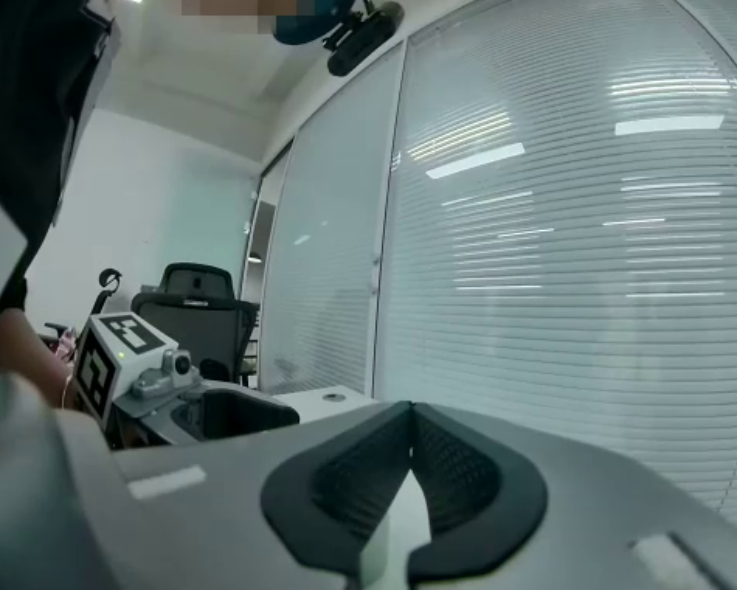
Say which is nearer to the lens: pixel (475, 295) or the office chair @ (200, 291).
Pixel (475, 295).
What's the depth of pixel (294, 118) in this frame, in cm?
181.2cm.
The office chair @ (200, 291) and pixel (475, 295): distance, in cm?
104.7cm.
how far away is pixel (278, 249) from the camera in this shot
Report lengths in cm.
145.3cm.
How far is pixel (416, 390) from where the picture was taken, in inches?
23.5in.
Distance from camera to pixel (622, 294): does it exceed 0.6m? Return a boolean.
False
